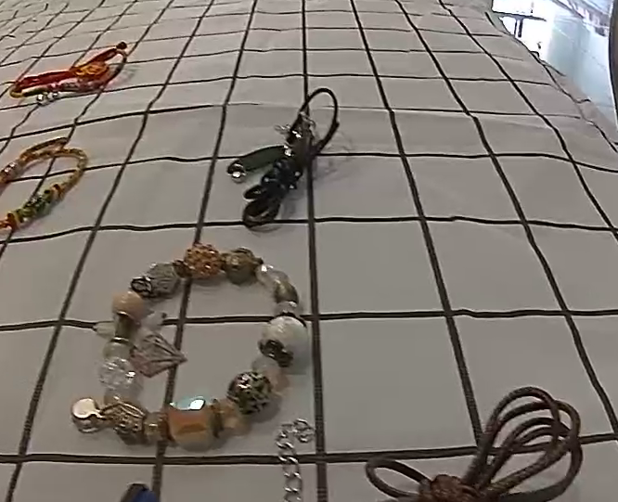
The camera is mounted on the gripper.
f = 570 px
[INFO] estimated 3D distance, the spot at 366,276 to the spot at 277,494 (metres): 0.077
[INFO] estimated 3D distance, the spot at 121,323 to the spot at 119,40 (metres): 0.308
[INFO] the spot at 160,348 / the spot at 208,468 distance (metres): 0.040
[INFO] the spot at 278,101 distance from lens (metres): 0.280
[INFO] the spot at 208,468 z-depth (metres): 0.124
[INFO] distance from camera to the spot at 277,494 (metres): 0.119
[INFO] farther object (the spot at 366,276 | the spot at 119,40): spot at 119,40
